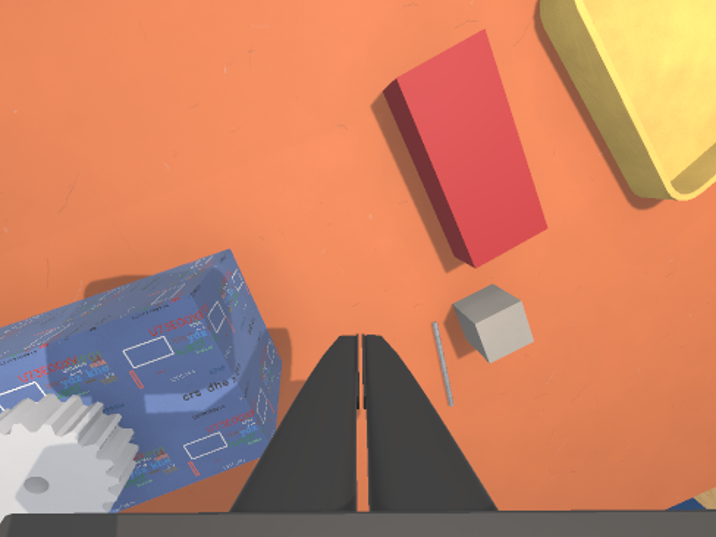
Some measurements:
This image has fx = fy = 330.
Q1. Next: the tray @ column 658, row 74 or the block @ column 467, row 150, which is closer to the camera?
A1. The block.

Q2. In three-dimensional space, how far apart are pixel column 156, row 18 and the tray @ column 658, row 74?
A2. 0.293 m.

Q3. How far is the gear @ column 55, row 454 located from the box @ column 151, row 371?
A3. 0.039 m.

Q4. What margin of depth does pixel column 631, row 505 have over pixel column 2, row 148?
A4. 0.171 m.

